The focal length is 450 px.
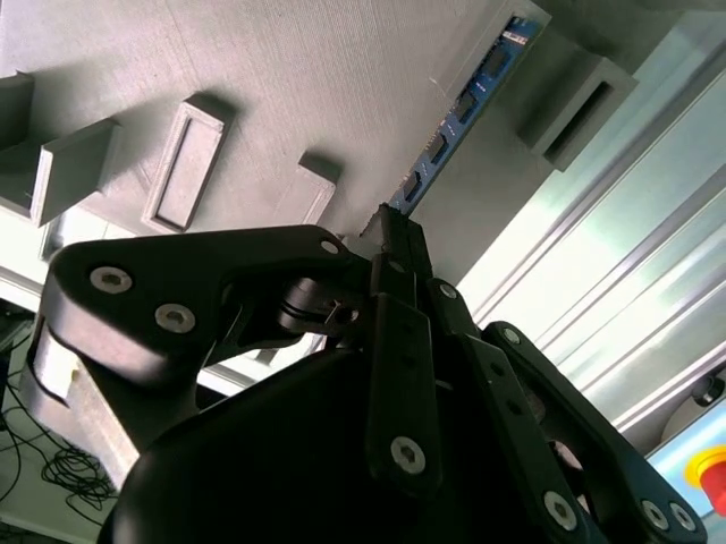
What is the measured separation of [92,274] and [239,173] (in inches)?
4.73

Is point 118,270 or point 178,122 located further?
point 178,122

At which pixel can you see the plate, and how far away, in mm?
[284, 81], 166 mm

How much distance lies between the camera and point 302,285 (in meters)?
0.105

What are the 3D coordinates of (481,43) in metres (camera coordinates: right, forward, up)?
(0.037, 0.136, 0.069)

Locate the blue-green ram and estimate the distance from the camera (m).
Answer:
[458, 113], 0.149 m

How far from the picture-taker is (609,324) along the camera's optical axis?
8.80 inches

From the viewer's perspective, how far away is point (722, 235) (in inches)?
7.69

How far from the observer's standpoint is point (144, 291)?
74mm

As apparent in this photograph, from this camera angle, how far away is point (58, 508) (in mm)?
1667

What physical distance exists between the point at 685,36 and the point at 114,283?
0.638 ft

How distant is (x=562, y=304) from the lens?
218mm

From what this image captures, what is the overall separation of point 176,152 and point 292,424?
136mm

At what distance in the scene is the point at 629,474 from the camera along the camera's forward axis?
87 millimetres

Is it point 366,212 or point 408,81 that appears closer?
point 408,81

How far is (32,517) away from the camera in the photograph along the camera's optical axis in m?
1.687

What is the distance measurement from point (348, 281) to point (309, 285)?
13 millimetres

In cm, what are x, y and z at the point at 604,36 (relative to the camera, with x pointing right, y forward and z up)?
(8.3, 15.2, 8.0)

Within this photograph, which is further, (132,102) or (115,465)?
(132,102)
